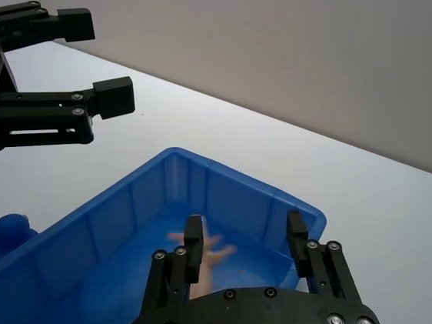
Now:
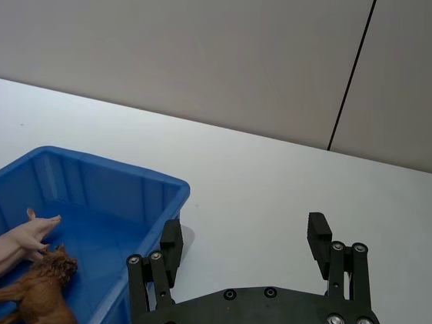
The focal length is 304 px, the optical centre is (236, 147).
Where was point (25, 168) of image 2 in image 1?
[157, 168]
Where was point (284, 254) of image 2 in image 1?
[421, 315]
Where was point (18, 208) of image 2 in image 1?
[145, 205]
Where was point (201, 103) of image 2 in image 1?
[318, 112]
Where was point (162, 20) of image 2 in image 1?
[292, 20]
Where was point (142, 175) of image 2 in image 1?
[273, 196]
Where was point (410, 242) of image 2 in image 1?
out of view
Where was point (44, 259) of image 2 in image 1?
hidden
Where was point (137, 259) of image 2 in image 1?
on the gripper
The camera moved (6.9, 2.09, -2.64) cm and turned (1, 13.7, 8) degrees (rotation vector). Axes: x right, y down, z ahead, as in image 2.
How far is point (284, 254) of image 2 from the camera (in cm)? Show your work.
Match in image 1: (421, 315)
Lens distortion: small
With the camera's turn undone = (421, 315) rotated by (-1, -13.7, -8) degrees = (353, 283)
Disparity in x = 353 - 284 = 69 px
Pixels from centre = 353 - 236 = 117 px
Depth = (focal length * move right - pixels from centre * move ahead) / disparity = (304 * 6.9 - 117 * (-2.64)) / 69 = (2097.6 - (-308.88)) / 69 = 2406.48 / 69 = 34.9 cm
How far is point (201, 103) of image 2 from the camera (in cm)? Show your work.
Match in image 1: (318, 112)
Lens distortion: small
With the camera's turn undone = (318, 112) rotated by (-1, -13.7, -8) degrees = (238, 113)
Disparity in x = 238 - 201 = 37 px
Pixels from centre = 238 - 236 = 2 px
Depth = (focal length * move right - pixels from centre * move ahead) / disparity = (304 * 6.9 - 2 * (-2.64)) / 37 = (2097.6 - (-5.28)) / 37 = 2102.88 / 37 = 56.8 cm
